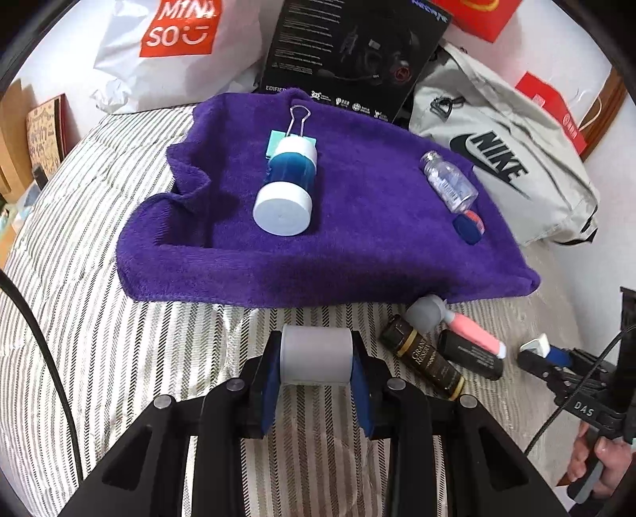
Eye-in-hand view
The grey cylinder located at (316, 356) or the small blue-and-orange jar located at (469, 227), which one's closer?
grey cylinder
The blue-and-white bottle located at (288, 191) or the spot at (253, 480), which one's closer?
spot at (253, 480)
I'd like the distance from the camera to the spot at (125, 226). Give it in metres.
0.10
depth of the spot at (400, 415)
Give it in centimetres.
6
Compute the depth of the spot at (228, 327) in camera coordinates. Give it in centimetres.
13
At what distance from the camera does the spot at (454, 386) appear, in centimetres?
13
